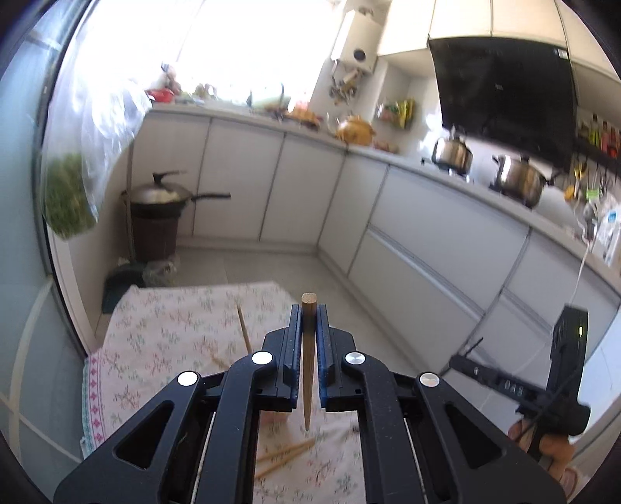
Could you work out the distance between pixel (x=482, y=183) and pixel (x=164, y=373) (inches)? 63.0 inches.
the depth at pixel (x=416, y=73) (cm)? 130.5 centimeters.
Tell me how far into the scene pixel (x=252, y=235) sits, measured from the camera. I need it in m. 1.389 meters.
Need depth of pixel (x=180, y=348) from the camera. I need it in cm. 42.1 centimeters.
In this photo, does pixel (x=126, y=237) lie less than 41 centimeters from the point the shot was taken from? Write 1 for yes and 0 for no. 0
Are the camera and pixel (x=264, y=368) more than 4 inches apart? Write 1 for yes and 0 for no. 0
